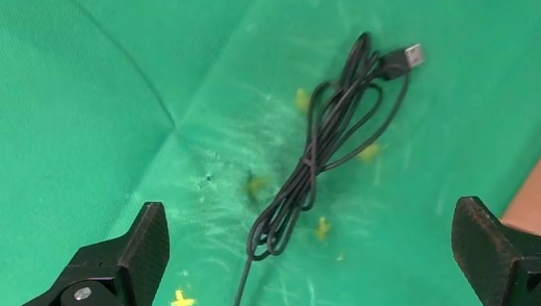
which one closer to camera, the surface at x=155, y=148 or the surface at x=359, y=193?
the surface at x=155, y=148
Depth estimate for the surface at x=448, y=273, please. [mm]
306mm
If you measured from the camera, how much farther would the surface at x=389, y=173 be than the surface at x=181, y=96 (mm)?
42mm
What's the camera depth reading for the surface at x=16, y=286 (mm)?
229mm
